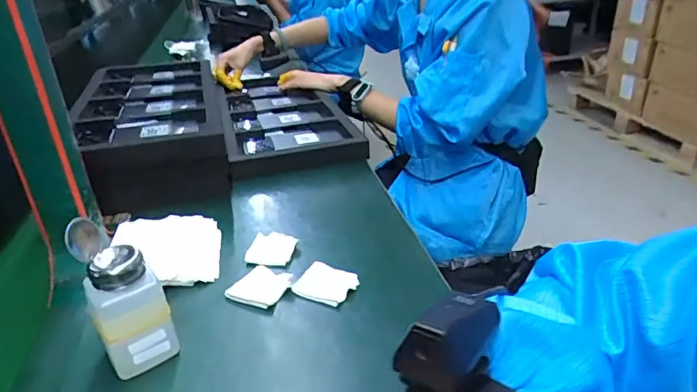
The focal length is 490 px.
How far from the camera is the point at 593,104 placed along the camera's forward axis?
7.388ft

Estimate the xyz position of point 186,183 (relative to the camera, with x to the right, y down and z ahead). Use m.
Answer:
(-0.224, -0.017, 0.674)

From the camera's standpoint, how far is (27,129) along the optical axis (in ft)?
1.417

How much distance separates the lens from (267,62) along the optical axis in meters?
1.088

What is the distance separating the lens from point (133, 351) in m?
0.392

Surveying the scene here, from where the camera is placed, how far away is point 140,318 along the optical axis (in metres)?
0.390

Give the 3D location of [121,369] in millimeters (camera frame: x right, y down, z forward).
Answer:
(-182, 139, 392)

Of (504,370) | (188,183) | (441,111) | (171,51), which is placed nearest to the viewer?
(504,370)

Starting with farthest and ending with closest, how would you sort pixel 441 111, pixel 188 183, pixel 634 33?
pixel 634 33 → pixel 441 111 → pixel 188 183

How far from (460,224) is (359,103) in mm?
300

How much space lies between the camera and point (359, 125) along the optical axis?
1.059 meters

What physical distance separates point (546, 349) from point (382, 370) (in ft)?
0.532

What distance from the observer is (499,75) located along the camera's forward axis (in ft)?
2.617

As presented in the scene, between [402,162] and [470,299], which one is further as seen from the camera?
[402,162]

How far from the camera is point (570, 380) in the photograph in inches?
10.29

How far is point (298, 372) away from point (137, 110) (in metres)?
0.535

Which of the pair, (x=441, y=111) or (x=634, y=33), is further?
(x=634, y=33)

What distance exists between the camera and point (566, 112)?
7.537ft

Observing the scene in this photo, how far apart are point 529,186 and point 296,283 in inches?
27.73

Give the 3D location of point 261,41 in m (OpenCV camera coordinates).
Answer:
(-0.188, -0.333, 1.053)

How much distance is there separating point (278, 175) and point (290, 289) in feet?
0.846

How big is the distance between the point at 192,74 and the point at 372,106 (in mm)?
348

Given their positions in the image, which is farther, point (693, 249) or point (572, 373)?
point (693, 249)
